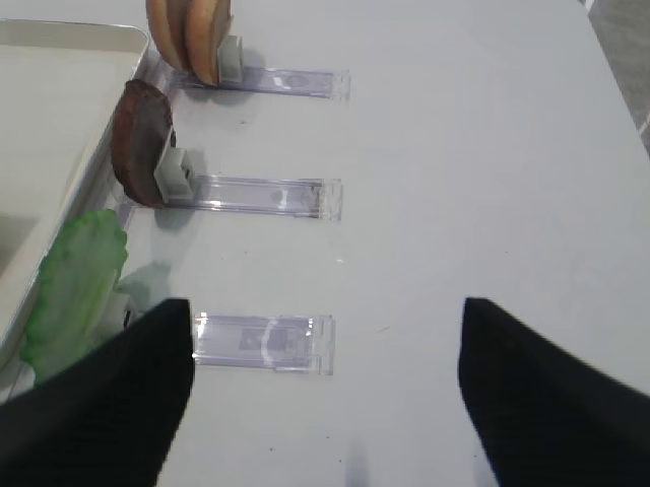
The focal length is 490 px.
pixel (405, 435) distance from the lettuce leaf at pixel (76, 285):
20.7 centimetres.
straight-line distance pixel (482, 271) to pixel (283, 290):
14.9 centimetres.
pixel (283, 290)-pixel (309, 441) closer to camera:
Pixel (309, 441).
